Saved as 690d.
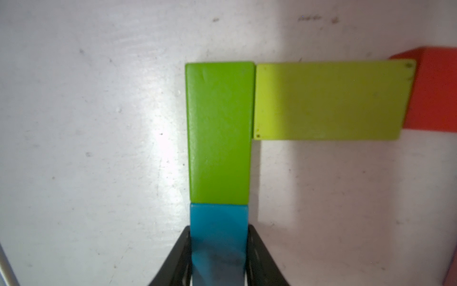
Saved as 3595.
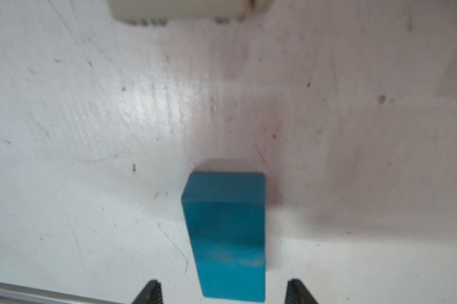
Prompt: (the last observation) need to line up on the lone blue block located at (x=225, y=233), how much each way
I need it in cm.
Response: 0.2 centimeters left, 2.0 centimeters up

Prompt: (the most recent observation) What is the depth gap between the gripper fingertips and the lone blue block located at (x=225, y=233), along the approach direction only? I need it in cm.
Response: About 0.8 centimeters

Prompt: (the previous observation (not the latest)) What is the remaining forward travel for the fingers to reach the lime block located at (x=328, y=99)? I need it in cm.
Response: About 0.5 centimeters

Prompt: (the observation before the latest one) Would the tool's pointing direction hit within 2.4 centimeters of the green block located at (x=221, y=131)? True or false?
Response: False

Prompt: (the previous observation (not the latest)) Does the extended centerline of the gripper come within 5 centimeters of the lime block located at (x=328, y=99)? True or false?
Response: False

